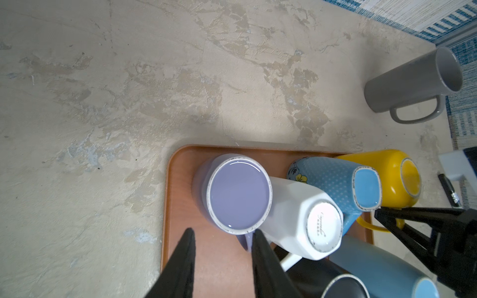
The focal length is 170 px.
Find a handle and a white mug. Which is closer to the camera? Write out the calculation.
Handle: at (411, 121), depth: about 32.7 cm
White mug: at (302, 225), depth: about 16.3 cm
Depths: 16.3 < 32.7
Closer: white mug
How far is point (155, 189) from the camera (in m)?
0.232
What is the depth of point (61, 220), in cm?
19.8
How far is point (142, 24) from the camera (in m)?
0.256
